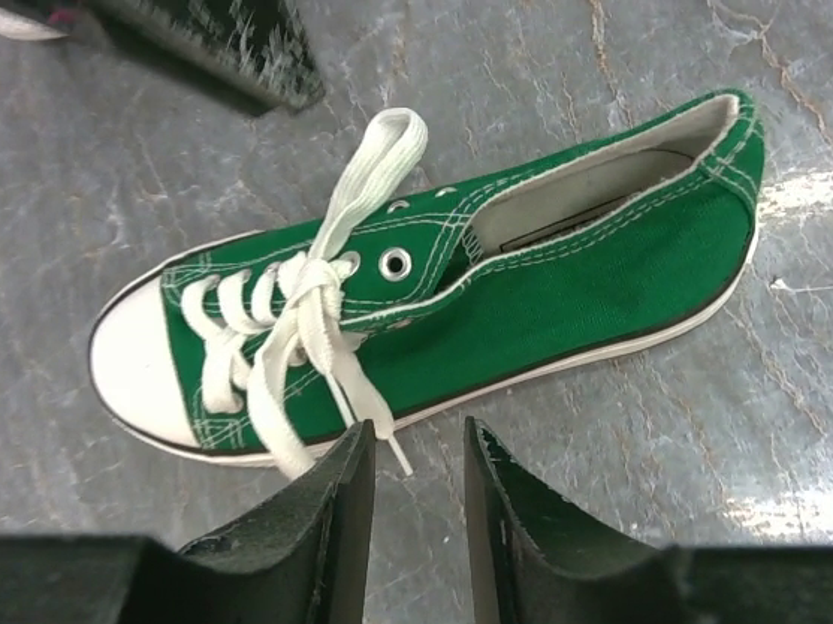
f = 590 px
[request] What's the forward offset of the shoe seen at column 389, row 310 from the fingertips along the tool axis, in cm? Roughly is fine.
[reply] About 3cm
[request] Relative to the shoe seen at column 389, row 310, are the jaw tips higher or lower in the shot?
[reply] Lower
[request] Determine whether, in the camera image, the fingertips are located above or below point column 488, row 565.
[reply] Above
